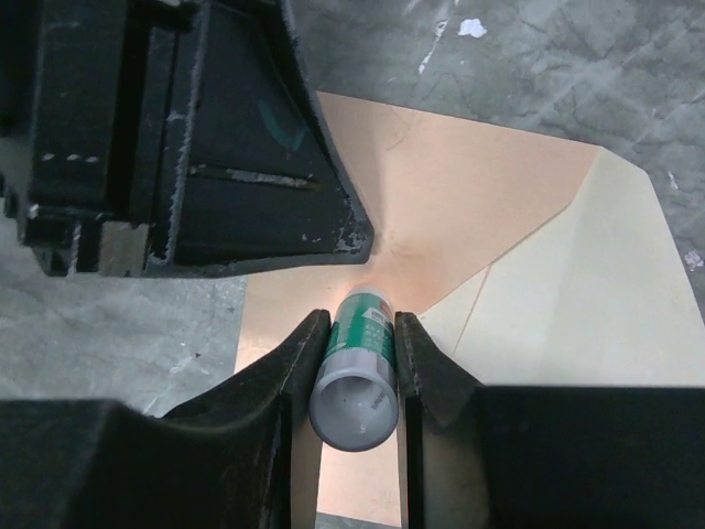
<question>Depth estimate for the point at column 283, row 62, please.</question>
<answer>11.8cm.</answer>
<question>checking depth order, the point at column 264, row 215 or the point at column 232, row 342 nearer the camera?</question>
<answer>The point at column 264, row 215.</answer>
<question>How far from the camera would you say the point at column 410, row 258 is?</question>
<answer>17.1cm.</answer>
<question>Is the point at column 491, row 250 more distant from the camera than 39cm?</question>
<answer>No.</answer>
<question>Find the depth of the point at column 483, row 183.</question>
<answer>16.3cm.</answer>
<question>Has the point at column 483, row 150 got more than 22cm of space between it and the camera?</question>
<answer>No.</answer>
